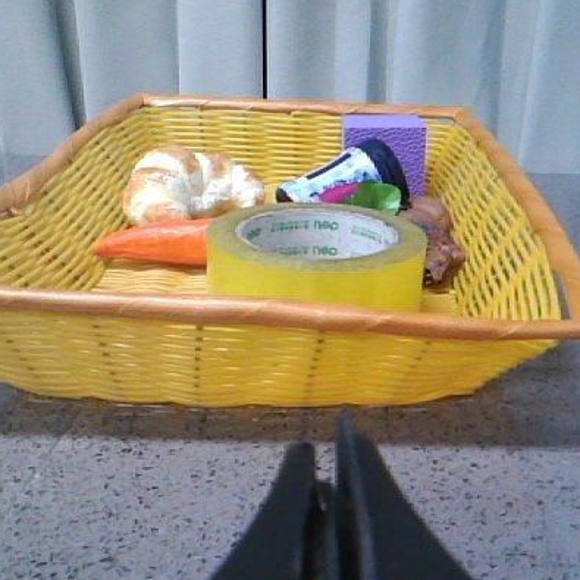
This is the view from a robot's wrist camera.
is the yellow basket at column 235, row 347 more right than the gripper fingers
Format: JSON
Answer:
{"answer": false}
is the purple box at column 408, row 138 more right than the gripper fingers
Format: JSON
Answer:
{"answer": true}
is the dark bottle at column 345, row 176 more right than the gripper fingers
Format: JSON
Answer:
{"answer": true}
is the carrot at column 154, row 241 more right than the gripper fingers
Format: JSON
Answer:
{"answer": false}
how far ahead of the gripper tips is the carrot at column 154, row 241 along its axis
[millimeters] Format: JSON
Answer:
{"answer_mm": 319}
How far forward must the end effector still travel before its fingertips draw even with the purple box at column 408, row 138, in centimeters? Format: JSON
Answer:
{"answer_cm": 43.0}
